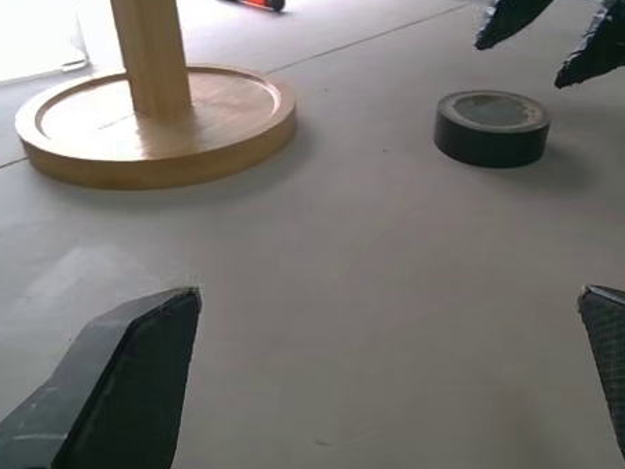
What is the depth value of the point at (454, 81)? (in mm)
Depth: 344 mm.

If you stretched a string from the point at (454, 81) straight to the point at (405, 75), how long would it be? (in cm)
The distance is about 3.1 cm.

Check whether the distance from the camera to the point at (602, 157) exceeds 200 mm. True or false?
True

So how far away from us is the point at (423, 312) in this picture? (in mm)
Around 161 mm.

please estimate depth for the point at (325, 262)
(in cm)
Roughly 18.3 cm from the viewpoint.

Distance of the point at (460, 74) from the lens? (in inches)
I'd say 14.0 in.

